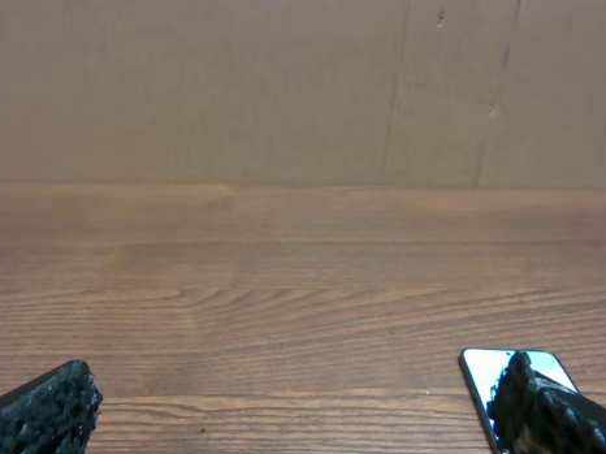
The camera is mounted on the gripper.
left/right shift for the phone at pixel column 485, row 362: Right: 14 centimeters.
the phone at pixel column 485, row 362 forward distance from tips along the gripper's axis: 18 centimeters.
